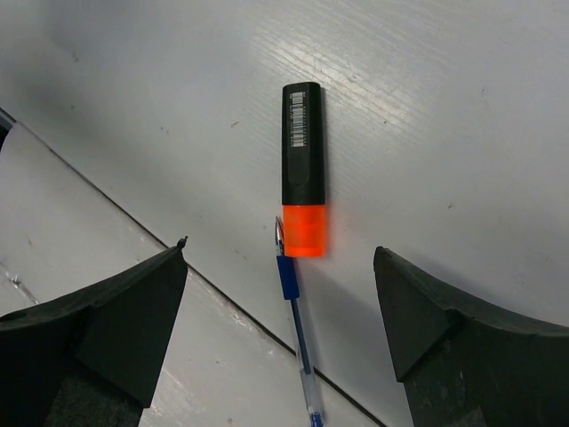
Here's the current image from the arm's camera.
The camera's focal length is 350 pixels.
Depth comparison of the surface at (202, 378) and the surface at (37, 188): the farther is the surface at (37, 188).
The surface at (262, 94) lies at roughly twenty-three centimetres from the camera.
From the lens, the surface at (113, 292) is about nine centimetres away.
